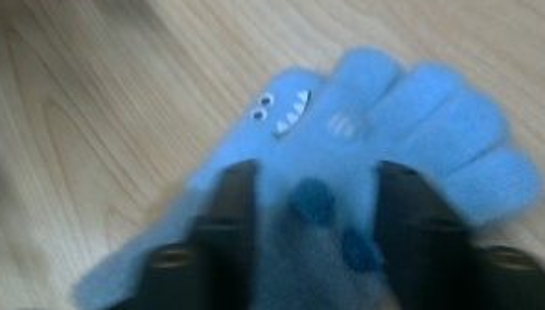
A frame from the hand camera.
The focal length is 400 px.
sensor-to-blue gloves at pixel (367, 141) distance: 12.5 cm
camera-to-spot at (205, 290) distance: 6.3 cm
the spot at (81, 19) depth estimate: 18.5 cm
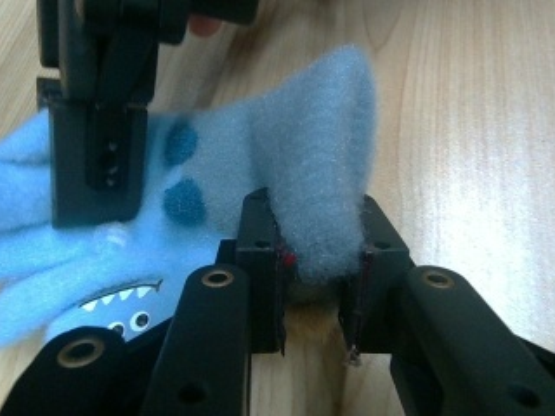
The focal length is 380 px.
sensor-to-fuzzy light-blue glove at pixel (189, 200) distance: 9.6 cm
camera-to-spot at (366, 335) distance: 8.0 cm
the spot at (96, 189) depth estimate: 9.0 cm
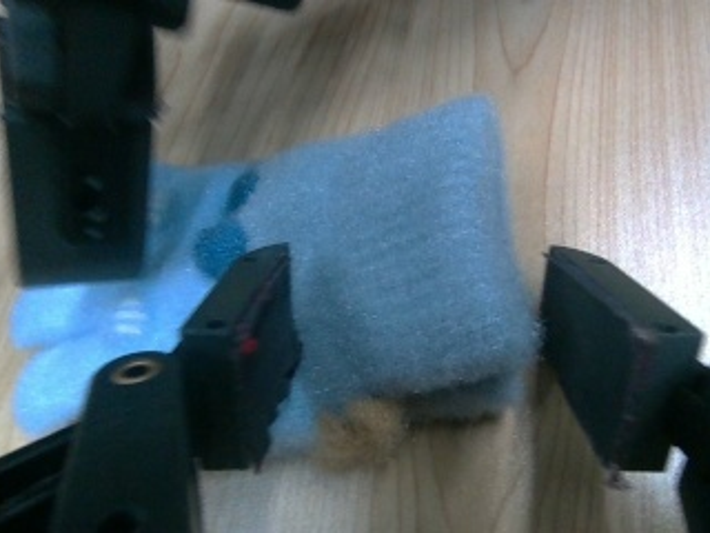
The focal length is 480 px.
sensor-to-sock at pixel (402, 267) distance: 10.1 cm
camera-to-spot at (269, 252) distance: 9.2 cm
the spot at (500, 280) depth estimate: 9.0 cm
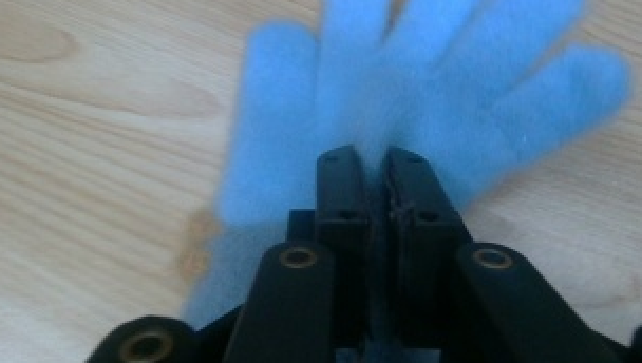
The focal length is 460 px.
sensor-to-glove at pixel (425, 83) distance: 11.2 cm
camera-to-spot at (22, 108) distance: 13.0 cm
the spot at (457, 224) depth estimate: 7.6 cm
